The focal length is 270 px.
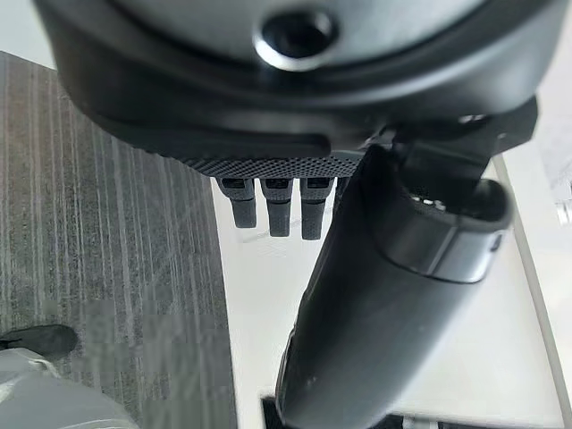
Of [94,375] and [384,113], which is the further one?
[94,375]

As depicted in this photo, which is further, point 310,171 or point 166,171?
point 166,171

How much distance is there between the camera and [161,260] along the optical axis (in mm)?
641

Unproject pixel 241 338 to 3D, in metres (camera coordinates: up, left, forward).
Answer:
(-0.302, 0.146, 0.718)

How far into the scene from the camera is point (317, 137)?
55mm

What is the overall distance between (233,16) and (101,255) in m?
0.64

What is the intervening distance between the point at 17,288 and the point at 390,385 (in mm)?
614

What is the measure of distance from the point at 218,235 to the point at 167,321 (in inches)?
10.43

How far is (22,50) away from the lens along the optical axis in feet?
1.62

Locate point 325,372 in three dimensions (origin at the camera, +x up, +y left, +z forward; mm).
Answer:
(-36, -7, 67)

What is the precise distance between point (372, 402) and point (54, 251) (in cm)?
62.1

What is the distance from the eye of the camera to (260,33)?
39 mm

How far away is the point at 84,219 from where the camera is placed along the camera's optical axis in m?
0.54

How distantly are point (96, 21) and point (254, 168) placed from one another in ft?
0.22

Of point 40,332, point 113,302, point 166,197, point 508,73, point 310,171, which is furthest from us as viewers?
point 166,197

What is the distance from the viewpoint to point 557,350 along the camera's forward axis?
13.22 inches

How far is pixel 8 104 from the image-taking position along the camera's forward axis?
1.569ft

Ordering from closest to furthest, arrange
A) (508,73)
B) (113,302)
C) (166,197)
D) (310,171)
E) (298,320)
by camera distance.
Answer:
(508,73) < (298,320) < (310,171) < (113,302) < (166,197)

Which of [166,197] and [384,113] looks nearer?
[384,113]

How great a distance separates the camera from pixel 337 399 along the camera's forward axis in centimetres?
7.0

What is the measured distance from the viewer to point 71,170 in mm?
538

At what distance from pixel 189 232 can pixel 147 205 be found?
126 millimetres

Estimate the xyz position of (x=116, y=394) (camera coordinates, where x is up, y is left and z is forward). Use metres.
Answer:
(-0.325, 0.344, 0.515)
